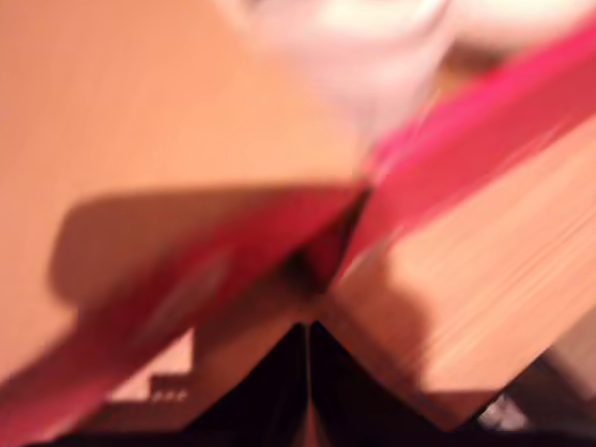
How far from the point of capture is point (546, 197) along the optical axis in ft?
0.666

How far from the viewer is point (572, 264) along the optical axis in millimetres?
193

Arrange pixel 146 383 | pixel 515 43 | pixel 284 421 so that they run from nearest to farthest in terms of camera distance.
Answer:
pixel 284 421 → pixel 146 383 → pixel 515 43

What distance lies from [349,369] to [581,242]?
143 mm

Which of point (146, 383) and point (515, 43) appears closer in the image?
point (146, 383)

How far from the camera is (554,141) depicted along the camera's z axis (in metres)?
0.211

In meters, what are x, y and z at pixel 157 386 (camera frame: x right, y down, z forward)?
(-0.051, 0.060, 0.176)

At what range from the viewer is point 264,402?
88 millimetres

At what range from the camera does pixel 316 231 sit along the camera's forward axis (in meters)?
0.186

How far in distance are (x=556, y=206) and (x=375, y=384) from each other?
14.7cm

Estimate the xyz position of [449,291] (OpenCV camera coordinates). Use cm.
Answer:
(5.9, 2.7, 18.9)

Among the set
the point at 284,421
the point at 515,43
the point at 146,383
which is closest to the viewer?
the point at 284,421

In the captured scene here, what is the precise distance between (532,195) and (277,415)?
0.163 m

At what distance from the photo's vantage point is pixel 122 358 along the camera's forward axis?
0.170m

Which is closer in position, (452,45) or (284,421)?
(284,421)

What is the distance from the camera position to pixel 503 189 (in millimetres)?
204

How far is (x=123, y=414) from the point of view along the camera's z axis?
0.173 m

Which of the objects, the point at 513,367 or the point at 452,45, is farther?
the point at 452,45

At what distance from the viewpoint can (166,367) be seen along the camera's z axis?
0.584 ft

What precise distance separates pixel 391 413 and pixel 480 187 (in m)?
0.143

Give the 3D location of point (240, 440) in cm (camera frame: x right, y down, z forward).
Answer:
(-0.7, 2.7, 5.9)

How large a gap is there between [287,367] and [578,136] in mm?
180
